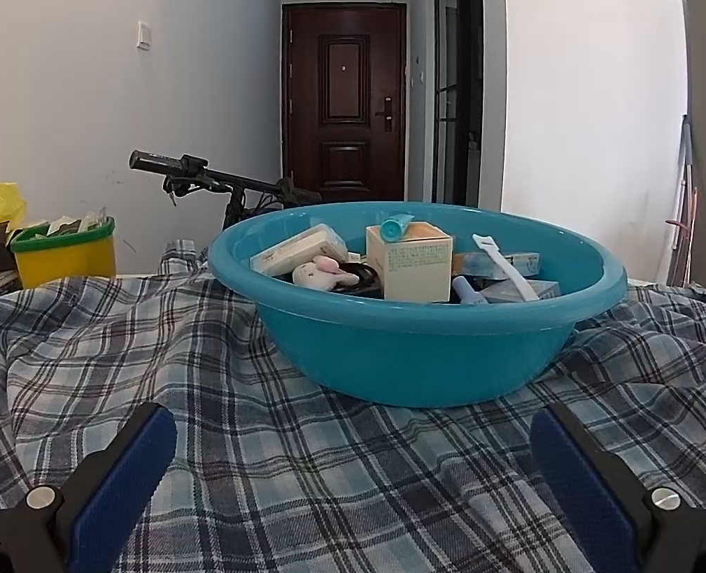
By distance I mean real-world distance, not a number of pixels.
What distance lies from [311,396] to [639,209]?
1.838 m

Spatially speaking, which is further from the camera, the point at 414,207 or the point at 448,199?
the point at 448,199

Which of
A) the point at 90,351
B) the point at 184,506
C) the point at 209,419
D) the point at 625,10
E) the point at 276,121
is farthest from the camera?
the point at 276,121

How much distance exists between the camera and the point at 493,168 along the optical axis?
163.0 cm

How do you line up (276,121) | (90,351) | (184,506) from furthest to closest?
(276,121), (90,351), (184,506)

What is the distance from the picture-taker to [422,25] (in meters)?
3.030

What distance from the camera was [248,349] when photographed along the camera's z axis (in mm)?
371

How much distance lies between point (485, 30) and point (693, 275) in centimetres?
140.5

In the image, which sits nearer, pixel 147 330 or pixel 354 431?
pixel 354 431

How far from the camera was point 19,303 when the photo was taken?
0.329 meters

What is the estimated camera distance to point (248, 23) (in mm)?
2397

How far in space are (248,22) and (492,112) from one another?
5.999 feet

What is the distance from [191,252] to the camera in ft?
1.850

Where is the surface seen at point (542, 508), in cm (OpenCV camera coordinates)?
(9.8, 11.6, 18.7)

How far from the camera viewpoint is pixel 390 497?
21.2cm

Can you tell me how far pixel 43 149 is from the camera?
73.5 centimetres

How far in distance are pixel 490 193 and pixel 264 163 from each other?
2.116 m

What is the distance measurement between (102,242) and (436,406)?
415 millimetres

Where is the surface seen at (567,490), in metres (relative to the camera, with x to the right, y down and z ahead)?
(0.051, 0.049, 0.085)

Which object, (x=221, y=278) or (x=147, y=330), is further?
(x=147, y=330)

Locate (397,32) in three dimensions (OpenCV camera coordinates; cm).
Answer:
(43.1, -245.4, 362.5)

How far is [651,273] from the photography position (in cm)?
166.7

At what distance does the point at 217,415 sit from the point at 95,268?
30.3cm
